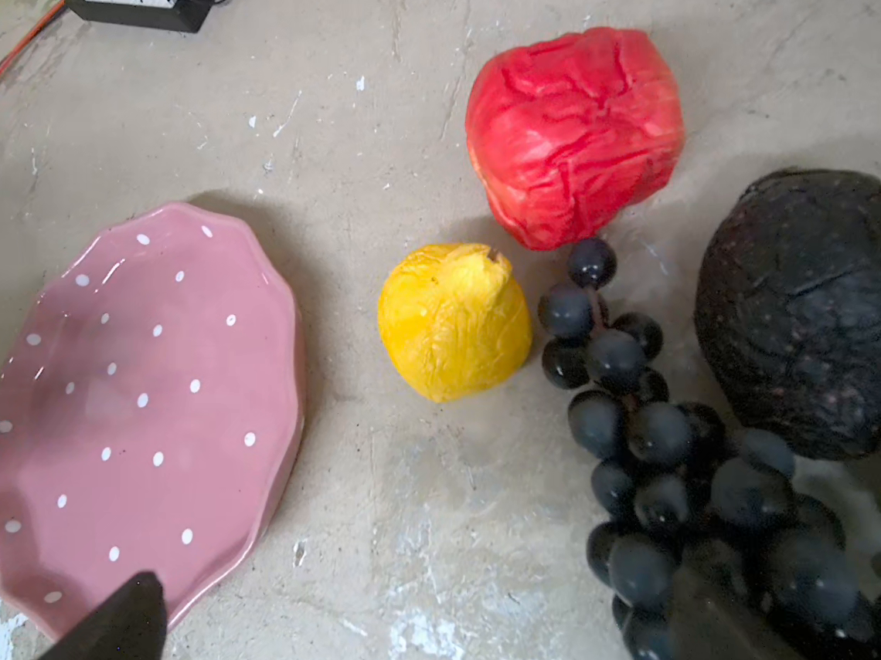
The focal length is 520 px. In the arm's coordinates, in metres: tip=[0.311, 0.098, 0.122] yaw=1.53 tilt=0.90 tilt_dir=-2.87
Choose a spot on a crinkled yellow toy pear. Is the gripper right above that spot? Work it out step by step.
Crinkled yellow toy pear: at (451, 306)
Where the gripper would land: (522, 566)
Gap right in the picture ≈ -0.009 m
Gap up in the picture ≈ 0.077 m
Picture right, in the arm's axes = (cos(yaw), sin(yaw)) = (cos(1.53), sin(1.53)) = (0.041, 0.999)
Picture up, in the arm's axes = (-sin(yaw), cos(yaw)) = (-0.999, 0.041)
Move = gap right × picture right + gap up × picture up = -0.009 × (0.041, 0.999) + 0.077 × (-0.999, 0.041) = (-0.077, -0.006) m
Target = tip + move = (0.311, 0.098) + (-0.077, -0.006) = (0.234, 0.092) m
Length of the move = √((-0.077)² + (-0.006)²) = 0.077 m
Lined up (within 0.02 m)? 0.077 ≥ 0.02, so no
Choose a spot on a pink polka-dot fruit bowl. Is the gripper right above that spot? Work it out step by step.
Pink polka-dot fruit bowl: at (147, 399)
Where the gripper would land: (522, 566)
Gap right in the picture ≈ -0.184 m
Gap up in the picture ≈ 0.068 m
Picture right, in the arm's axes = (cos(yaw), sin(yaw)) = (cos(1.53), sin(1.53)) = (0.041, 0.999)
Picture up, in the arm's axes = (-sin(yaw), cos(yaw)) = (-0.999, 0.041)
Move = gap right × picture right + gap up × picture up = -0.184 × (0.041, 0.999) + 0.068 × (-0.999, 0.041) = (-0.075, -0.181) m
Target = tip + move = (0.311, 0.098) + (-0.075, -0.181) = (0.236, -0.083) m
Length of the move = √((-0.075)² + (-0.181)²) = 0.196 m
Lined up (within 0.02 m)? 0.196 ≥ 0.02, so no
